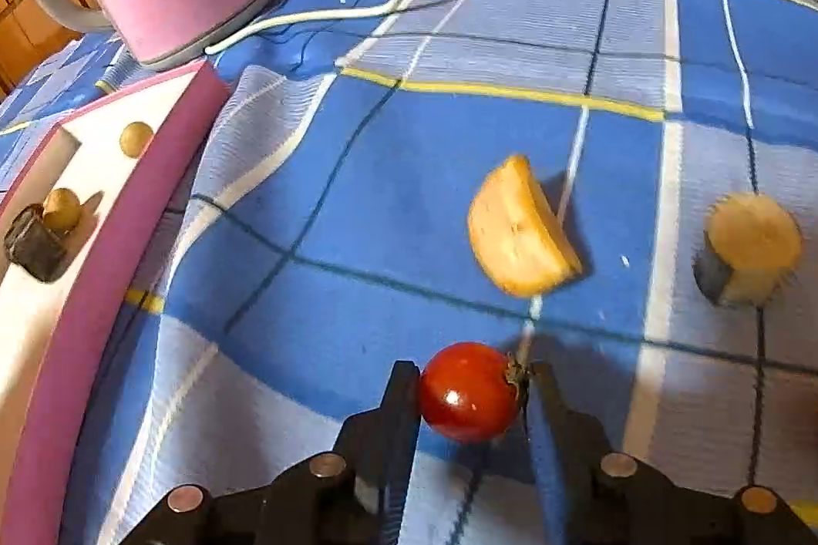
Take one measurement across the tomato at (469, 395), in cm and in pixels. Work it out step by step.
True size ≈ 2.6 cm
Endpoints: (469, 342), (469, 442)
Apparent size = 442 - 342 = 100 px
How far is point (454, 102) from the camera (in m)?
0.21
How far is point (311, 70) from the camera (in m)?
0.24
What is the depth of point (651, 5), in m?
0.25
